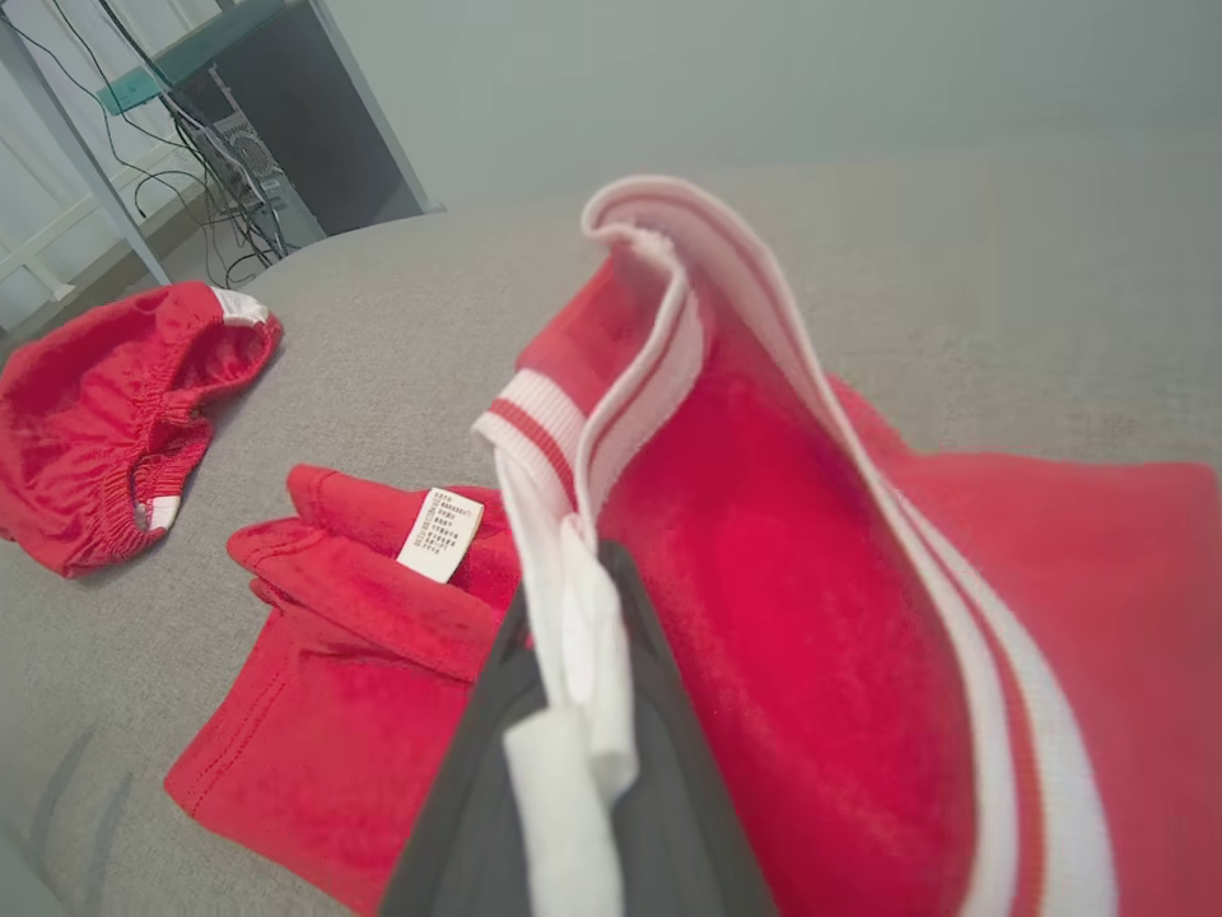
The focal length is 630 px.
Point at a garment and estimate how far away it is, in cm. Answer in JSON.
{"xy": [94, 431], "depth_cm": 37.8}
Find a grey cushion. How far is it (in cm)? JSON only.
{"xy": [1096, 301], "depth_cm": 21.5}
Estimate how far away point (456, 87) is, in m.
0.69
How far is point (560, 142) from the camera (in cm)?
69.6
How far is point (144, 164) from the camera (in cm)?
152.1
